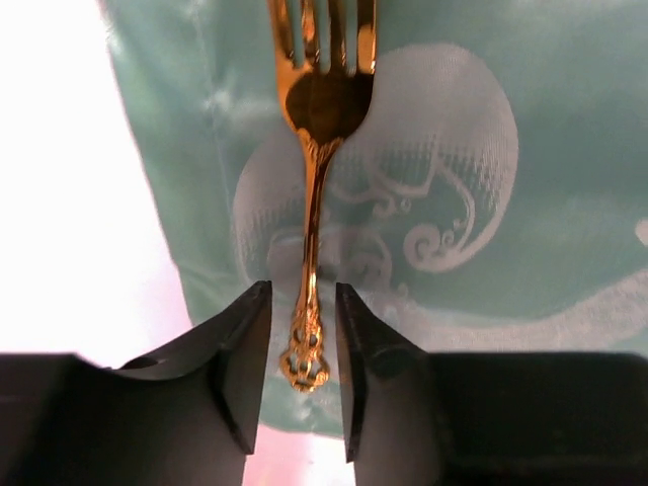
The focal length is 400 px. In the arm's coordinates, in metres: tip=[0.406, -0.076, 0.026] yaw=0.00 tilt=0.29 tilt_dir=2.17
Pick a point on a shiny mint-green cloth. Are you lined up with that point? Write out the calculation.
Shiny mint-green cloth: pixel (487, 222)
Going straight down, the gripper lands at: (304, 283)
Error right in the picture: about 0.059 m
Error up in the picture: about 0.036 m
Picture right, in the arm's axes = (cos(yaw), sin(yaw)) = (cos(0.00), sin(0.00)) = (1.000, 0.000)
Picture up, in the arm's axes = (-sin(yaw), cos(yaw)) = (0.000, 1.000)
Move = error right * picture right + error up * picture up = 0.059 * (1.000, 0.000) + 0.036 * (0.000, 1.000) = (0.059, 0.036) m
New position = tip + move = (0.406, -0.076) + (0.059, 0.036) = (0.465, -0.040) m
Distance to move = sqrt(0.059^2 + 0.036^2) = 0.069 m
Lined up (within 0.02 m)? 0.069 >= 0.02, so no
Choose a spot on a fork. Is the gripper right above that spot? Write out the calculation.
Fork: pixel (325, 96)
Going straight down, the gripper lands at: (304, 283)
Error right in the picture: about 0.009 m
Error up in the picture: about 0.072 m
Picture right, in the arm's axes = (cos(yaw), sin(yaw)) = (cos(0.00), sin(0.00)) = (1.000, 0.000)
Picture up, in the arm's axes = (-sin(yaw), cos(yaw)) = (0.000, 1.000)
Move = error right * picture right + error up * picture up = 0.009 * (1.000, 0.000) + 0.072 * (0.000, 1.000) = (0.009, 0.072) m
New position = tip + move = (0.406, -0.076) + (0.009, 0.072) = (0.415, -0.004) m
Distance to move = sqrt(0.009^2 + 0.072^2) = 0.073 m
Lined up (within 0.02 m)? 0.073 >= 0.02, so no
